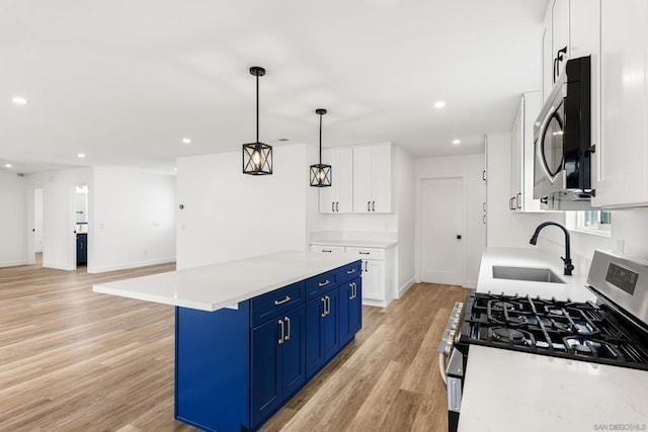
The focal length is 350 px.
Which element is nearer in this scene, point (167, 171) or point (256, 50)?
point (256, 50)

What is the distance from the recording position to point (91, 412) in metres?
2.29

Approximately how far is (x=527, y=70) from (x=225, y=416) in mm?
3107

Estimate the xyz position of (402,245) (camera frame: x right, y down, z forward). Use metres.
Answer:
(1.24, 0.46, 5.48)

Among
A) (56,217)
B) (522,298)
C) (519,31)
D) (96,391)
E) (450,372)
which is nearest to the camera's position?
(450,372)

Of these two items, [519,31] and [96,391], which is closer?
[519,31]

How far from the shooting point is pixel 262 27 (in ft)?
6.63

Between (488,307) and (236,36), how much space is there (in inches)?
79.5

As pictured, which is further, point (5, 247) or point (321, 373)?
point (5, 247)

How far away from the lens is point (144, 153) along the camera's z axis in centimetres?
601

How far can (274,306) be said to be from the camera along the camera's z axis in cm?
219

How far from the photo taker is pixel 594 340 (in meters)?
1.07

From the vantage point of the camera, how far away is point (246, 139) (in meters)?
4.90

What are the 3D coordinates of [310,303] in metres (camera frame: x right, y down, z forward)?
(-0.10, 0.66, 2.62)

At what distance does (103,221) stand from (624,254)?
8694 mm

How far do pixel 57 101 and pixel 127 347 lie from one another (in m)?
2.43

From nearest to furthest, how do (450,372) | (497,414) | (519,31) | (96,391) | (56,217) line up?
(497,414)
(450,372)
(519,31)
(96,391)
(56,217)

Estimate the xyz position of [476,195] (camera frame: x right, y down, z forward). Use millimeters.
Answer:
(2604, -346, 5941)

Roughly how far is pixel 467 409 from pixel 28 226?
11217 mm

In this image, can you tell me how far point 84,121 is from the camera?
4008 mm

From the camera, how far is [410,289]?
19.0 feet

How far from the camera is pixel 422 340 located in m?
3.55

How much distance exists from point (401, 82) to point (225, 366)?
244cm
